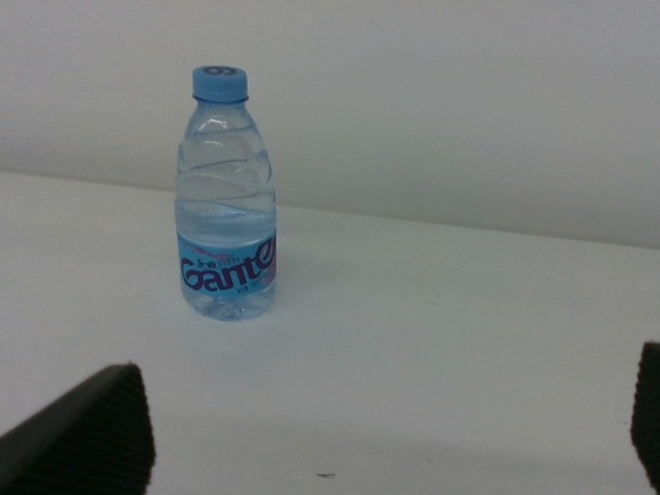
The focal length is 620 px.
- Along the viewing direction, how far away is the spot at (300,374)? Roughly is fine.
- About 16 inches
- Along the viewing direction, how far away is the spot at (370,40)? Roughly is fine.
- About 23 inches
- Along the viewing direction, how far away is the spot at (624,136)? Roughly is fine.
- About 23 inches
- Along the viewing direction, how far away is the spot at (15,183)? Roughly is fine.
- About 24 inches
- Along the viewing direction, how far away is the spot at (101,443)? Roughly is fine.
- About 4 inches
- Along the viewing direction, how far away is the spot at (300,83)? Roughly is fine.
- About 24 inches
